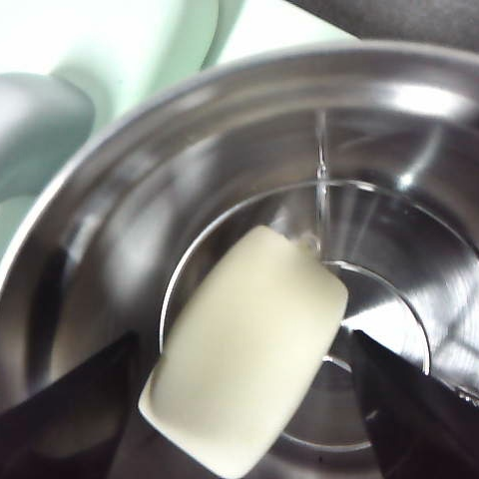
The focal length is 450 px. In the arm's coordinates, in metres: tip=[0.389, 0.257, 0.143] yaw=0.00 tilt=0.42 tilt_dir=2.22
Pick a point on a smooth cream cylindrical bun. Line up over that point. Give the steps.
Smooth cream cylindrical bun: at (244, 388)
Where the gripper would land: (246, 346)
Error right in the image ~ 0.004 m
Error up in the image ~ -0.005 m
Image right, in the arm's axes = (cos(yaw), sin(yaw)) = (cos(0.00), sin(0.00)) = (1.000, 0.000)
Image up, in the arm's axes = (-sin(yaw), cos(yaw)) = (0.000, 1.000)
Move = error right * image right + error up * image up = 0.004 * (1.000, 0.000) + (-0.005) * (0.000, 1.000) = (0.004, -0.005) m
New position = tip + move = (0.389, 0.257) + (0.004, -0.005) = (0.393, 0.252) m
Length of the move = sqrt(0.004**2 + (-0.005)**2) = 0.006 m
Already lined up (within 0.02 m)? 0.006 < 0.02, so yes
